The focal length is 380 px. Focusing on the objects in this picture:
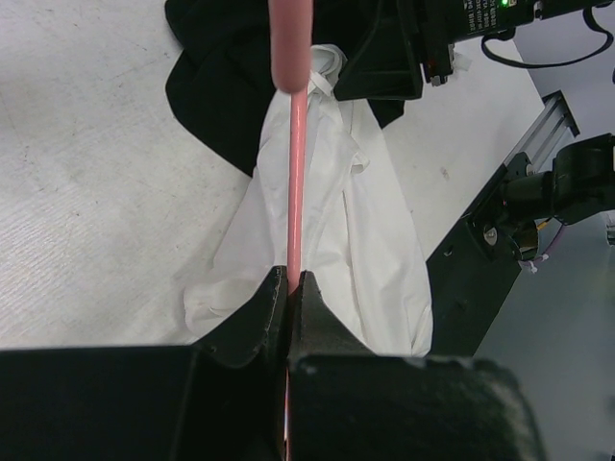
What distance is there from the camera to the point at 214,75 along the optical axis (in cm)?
30.6

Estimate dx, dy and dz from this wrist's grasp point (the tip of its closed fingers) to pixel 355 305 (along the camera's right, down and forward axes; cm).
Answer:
(5.2, 5.0, 20.7)

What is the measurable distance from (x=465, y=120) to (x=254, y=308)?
0.515 metres

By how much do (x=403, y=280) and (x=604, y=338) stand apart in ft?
1.779

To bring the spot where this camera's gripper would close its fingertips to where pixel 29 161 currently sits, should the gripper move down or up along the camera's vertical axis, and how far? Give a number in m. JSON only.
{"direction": "up", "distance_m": 0.066}

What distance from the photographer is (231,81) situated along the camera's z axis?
0.318 metres

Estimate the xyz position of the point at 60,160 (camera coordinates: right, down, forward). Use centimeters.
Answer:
(-16.9, -5.1, 25.7)

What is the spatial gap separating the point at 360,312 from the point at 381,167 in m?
0.151

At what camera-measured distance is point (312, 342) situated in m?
0.078

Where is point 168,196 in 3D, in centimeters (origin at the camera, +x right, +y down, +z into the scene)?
(-10.6, -3.0, 29.3)

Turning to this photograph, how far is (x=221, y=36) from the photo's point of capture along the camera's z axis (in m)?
0.300

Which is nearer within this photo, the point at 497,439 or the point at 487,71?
the point at 497,439

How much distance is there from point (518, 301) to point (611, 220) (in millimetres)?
383

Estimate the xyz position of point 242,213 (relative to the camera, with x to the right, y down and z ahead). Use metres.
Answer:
(-0.051, -0.017, 0.307)

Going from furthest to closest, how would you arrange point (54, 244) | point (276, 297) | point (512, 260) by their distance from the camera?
point (512, 260) > point (54, 244) > point (276, 297)

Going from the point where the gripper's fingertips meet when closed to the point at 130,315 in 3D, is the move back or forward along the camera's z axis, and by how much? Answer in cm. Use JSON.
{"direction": "forward", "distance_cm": 11.8}

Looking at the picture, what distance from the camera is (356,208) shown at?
367 mm

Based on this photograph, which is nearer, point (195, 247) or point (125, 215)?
point (125, 215)

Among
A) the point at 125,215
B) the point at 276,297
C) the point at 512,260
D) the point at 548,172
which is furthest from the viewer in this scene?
the point at 512,260

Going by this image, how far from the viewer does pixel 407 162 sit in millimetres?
445

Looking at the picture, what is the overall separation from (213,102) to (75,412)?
315mm

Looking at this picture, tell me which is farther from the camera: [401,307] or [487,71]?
[487,71]

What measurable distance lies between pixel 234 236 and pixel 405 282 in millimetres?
172

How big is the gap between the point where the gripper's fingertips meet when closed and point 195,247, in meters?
0.170

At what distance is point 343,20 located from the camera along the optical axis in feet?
1.068

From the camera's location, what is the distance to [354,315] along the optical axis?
353 mm

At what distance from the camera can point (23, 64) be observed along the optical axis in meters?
0.254
